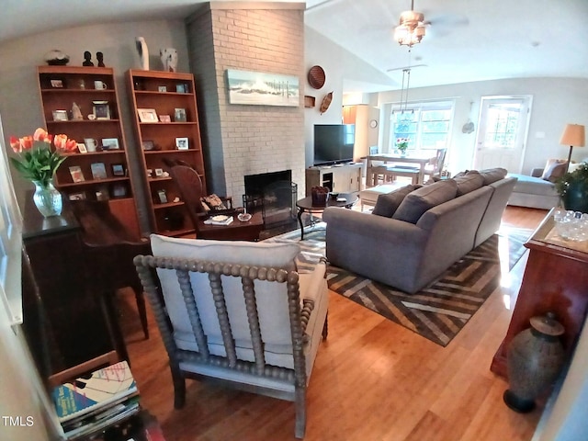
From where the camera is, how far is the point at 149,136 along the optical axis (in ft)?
12.8

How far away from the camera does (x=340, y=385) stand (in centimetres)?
168

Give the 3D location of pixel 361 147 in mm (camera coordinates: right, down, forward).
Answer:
(1883, -2037, 8320)

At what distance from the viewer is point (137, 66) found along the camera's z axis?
3.65m

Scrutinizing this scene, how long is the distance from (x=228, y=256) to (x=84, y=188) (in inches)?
128

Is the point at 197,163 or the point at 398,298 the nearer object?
the point at 398,298

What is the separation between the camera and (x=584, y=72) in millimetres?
5270

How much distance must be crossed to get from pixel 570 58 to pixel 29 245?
7220 millimetres

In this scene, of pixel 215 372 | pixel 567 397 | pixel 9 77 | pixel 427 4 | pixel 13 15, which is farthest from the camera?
pixel 427 4

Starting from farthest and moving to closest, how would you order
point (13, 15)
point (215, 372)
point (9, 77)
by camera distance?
point (9, 77) > point (13, 15) > point (215, 372)

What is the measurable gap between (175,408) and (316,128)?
189 inches

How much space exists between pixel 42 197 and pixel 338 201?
9.19 ft

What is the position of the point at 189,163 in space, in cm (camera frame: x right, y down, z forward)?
(-147, -80, 420)

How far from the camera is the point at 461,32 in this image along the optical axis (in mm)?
4590

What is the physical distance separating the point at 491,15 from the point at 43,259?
5.53 metres

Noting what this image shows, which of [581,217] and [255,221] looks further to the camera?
[255,221]

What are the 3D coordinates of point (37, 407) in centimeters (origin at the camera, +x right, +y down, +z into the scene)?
(-89, 65, 103)

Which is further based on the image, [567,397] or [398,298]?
[398,298]

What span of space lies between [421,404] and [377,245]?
1.27m

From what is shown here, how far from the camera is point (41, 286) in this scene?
57.6 inches

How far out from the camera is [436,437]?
54.8 inches

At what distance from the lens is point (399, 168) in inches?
256

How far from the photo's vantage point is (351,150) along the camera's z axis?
6047 millimetres
